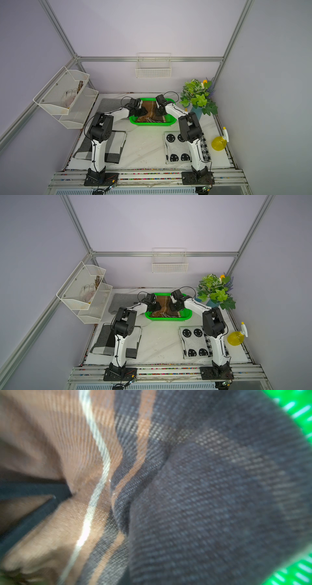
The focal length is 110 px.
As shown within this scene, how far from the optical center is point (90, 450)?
0.221 feet

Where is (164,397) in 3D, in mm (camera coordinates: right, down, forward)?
(5, -37, 49)

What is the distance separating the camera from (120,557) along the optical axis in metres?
0.110

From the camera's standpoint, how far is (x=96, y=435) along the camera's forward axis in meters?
0.061

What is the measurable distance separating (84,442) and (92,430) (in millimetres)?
10

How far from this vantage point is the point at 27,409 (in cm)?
5.9

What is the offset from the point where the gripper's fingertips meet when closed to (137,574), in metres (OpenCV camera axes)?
(-0.008, -0.012, -0.045)

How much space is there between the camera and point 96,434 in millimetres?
61

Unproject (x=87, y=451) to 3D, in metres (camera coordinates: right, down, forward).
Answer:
(-0.042, -0.020, 0.068)

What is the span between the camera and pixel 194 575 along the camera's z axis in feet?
0.150

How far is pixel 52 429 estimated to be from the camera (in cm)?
6.3

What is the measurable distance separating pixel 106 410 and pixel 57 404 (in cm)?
2.6

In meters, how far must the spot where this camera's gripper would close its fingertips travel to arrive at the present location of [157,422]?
0.090

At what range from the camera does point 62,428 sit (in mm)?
61

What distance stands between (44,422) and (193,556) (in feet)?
0.332

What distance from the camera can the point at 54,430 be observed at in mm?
63

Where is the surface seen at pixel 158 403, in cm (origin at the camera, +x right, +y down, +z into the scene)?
(0.2, -3.6, 5.0)

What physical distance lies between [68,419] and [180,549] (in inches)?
3.33

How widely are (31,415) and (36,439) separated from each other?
0.50 inches
